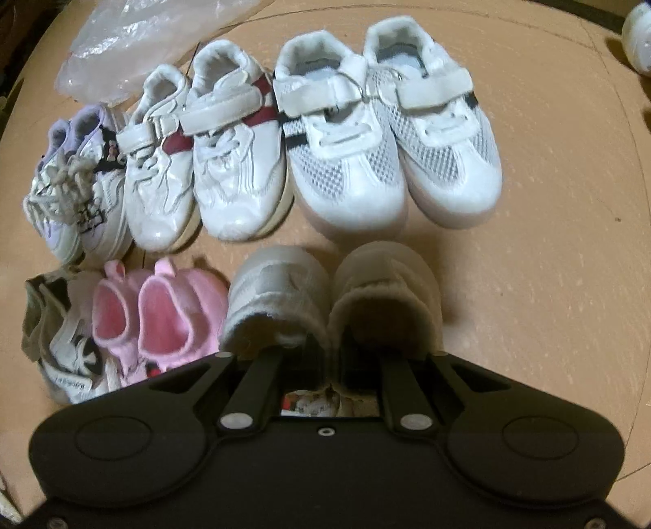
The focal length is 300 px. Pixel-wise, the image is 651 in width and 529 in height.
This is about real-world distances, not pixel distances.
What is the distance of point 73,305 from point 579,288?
1.370 ft

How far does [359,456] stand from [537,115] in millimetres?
277

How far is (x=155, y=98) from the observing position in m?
0.203

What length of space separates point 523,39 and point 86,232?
477 millimetres

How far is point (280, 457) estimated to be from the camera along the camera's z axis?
0.046 m

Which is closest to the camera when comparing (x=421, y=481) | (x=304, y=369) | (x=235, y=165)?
(x=421, y=481)

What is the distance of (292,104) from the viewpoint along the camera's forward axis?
0.169m

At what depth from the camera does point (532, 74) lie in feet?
0.632

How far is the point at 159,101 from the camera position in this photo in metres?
0.205

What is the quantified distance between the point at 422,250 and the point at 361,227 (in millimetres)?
52

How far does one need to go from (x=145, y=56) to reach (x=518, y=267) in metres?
0.411

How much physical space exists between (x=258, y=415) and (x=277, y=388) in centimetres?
1.7

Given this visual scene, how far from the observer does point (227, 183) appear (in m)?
0.190

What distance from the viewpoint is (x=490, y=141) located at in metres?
0.164

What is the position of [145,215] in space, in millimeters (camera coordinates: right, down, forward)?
(-143, -38, 207)

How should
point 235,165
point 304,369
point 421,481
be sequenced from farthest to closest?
1. point 235,165
2. point 304,369
3. point 421,481

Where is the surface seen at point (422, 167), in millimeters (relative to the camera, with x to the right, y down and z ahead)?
(57, -58, 170)

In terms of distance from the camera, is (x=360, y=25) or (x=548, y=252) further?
(x=360, y=25)

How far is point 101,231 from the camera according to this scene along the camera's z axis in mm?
217

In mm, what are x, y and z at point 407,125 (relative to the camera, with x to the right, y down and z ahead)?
(49, -83, 166)

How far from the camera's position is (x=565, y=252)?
178 millimetres

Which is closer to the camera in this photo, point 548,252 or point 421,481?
point 421,481

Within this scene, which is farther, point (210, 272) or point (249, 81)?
point (210, 272)
